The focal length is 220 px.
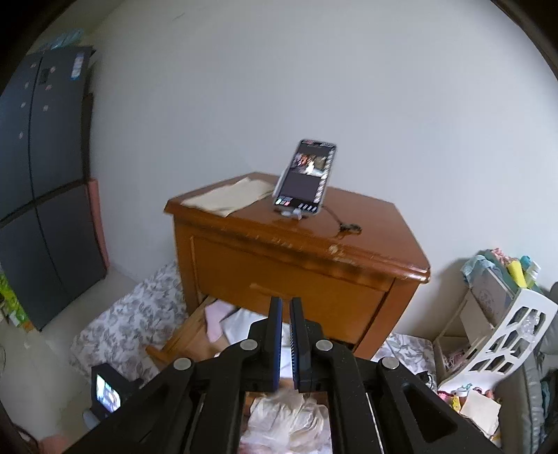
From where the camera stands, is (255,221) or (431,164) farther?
(431,164)

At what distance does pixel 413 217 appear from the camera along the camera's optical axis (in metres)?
0.604

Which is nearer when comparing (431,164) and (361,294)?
(361,294)

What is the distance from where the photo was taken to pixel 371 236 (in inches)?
13.15

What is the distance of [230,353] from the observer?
7.4 cm

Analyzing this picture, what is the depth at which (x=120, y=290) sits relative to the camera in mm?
1268

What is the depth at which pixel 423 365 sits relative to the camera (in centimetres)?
60.4

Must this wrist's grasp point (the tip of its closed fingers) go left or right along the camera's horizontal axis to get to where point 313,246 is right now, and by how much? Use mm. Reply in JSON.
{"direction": "right", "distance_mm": 42}

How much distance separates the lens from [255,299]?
1.423ft

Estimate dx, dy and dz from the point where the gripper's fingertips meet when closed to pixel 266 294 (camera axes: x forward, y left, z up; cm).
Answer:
(28.8, 3.4, -5.8)

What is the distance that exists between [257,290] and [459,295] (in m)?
0.805

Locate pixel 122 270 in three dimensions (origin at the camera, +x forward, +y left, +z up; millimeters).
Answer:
(1397, 1324, -195)

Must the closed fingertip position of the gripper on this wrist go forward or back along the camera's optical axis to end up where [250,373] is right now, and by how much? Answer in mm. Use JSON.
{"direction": "back", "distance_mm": 58}

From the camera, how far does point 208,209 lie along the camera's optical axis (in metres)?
0.343

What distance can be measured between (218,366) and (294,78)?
0.752 metres

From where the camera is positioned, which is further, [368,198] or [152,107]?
[152,107]

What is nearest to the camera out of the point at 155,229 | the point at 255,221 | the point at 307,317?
the point at 255,221

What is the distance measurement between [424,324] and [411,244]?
65.3cm

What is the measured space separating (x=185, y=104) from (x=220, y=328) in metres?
0.852

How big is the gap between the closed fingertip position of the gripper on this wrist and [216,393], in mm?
80

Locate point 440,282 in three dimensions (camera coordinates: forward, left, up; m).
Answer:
(0.646, -0.602, -0.136)

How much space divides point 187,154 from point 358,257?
805 mm

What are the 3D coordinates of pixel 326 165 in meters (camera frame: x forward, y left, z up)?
(0.364, -0.080, 0.146)

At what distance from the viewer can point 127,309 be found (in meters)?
0.672

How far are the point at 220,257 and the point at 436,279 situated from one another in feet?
2.451

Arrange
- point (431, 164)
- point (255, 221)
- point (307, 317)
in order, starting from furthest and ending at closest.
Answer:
point (431, 164)
point (307, 317)
point (255, 221)

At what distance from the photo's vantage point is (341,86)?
0.505 meters
